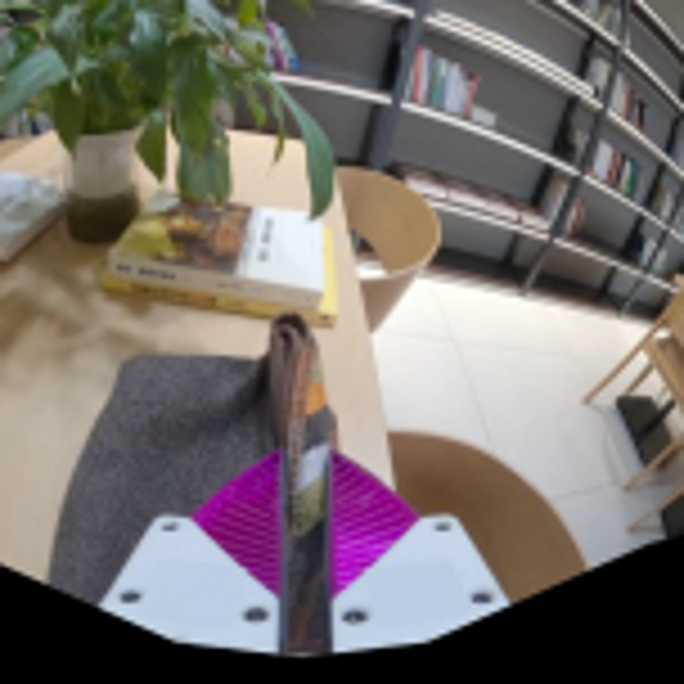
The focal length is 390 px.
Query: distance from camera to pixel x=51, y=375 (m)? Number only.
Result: 0.250
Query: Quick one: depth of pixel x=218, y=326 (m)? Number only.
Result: 0.346
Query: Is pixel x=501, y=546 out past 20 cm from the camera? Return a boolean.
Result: true
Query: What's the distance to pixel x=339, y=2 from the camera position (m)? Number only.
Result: 1.207
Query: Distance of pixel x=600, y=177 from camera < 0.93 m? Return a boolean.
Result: false
